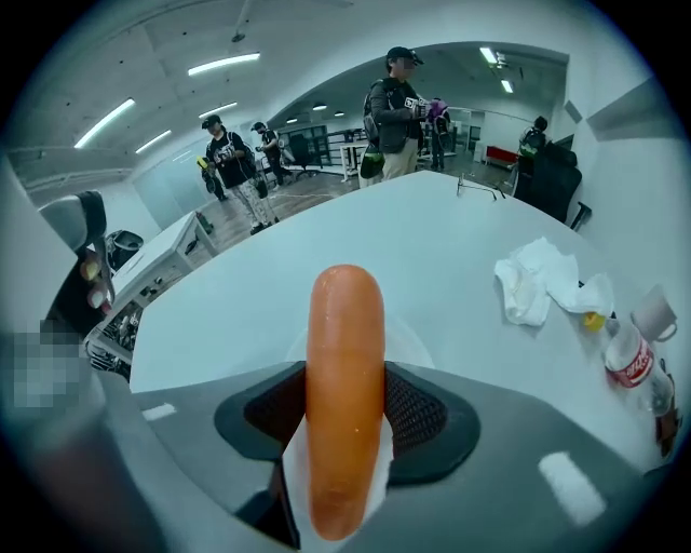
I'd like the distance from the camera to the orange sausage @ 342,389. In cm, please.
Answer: The orange sausage @ 342,389 sits about 8 cm away.
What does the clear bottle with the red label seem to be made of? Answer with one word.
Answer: Plastic
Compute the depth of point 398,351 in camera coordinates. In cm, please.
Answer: Estimated at 13 cm.
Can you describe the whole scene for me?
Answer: A wide, round fisheye view shows a sausage-shaped orange item held between two dark gripper fingers above a white table. Crumpled white tissue, a clear bottle with a red label and a cup are on the right side. Behind the table is a bright room with several people standing, office chairs and other tables.
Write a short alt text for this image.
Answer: A gripper holds up an orange sausage over a white table while people stand in the room behind.
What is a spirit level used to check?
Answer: Whether a surface is level or plumb
